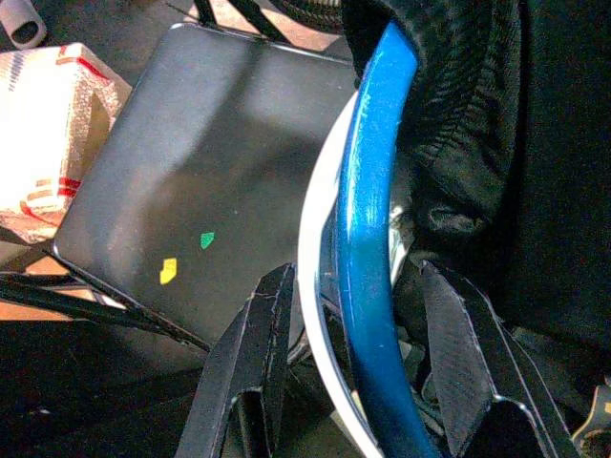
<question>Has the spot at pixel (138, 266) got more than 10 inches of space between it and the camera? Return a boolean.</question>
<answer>true</answer>
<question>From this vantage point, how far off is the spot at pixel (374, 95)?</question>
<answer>around 11.5 centimeters</answer>
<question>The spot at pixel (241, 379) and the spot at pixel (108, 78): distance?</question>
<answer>around 91.4 centimeters</answer>
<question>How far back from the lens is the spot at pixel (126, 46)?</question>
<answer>around 96.8 centimeters</answer>
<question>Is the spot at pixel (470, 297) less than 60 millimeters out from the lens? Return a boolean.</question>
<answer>false</answer>
